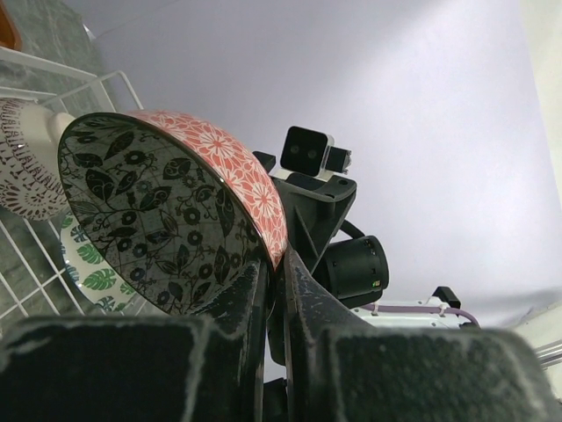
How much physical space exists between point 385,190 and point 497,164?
0.253 metres

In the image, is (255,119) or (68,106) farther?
(255,119)

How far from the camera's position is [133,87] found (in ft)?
2.442

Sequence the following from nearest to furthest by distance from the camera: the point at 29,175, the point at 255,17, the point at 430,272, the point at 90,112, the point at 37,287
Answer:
the point at 29,175 < the point at 37,287 < the point at 90,112 < the point at 255,17 < the point at 430,272

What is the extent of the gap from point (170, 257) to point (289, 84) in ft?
2.039

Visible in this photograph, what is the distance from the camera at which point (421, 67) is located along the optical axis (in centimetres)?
72.8

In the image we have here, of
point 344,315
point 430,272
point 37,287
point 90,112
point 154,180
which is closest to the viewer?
point 344,315

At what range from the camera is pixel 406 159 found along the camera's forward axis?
759 millimetres

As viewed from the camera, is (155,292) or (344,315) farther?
(155,292)

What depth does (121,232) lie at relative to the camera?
0.625 feet

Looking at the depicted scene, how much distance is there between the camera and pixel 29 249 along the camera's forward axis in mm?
342

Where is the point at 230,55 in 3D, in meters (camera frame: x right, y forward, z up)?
(-0.106, 0.733, 0.337)

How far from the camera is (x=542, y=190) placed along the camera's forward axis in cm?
76.6

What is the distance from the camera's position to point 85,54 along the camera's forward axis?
64.8 cm

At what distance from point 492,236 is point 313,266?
28.40 inches

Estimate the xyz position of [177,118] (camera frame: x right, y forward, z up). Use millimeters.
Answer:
(-36, 121, 34)

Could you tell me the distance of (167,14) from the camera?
0.726 metres

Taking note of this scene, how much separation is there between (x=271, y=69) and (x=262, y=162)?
0.517m

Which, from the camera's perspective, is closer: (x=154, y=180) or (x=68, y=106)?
(x=154, y=180)

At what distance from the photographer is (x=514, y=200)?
2.528 feet

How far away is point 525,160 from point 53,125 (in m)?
0.876

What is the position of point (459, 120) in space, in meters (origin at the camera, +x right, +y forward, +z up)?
(0.392, 0.744, 0.203)

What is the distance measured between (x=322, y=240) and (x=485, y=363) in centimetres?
21.1
